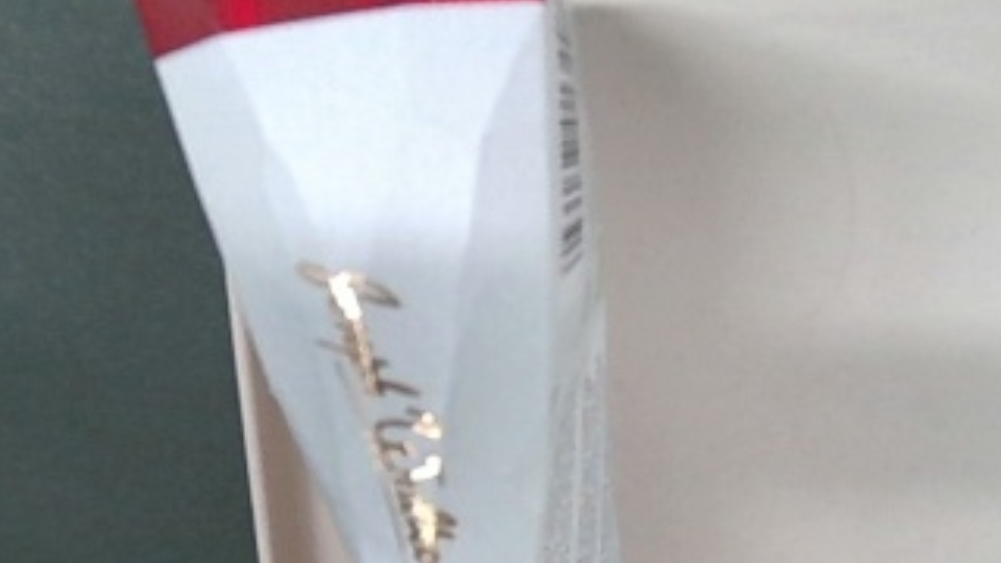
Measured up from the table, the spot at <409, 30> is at 12.1 cm.
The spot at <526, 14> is 12.0 cm above the table.
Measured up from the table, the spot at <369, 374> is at 12.5 cm.
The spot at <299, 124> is 12.2 cm above the table.
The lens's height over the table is 24.5 cm.
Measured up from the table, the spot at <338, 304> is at 12.5 cm.
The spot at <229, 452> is 0.0 cm above the table.
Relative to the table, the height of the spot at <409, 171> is 12.3 cm.
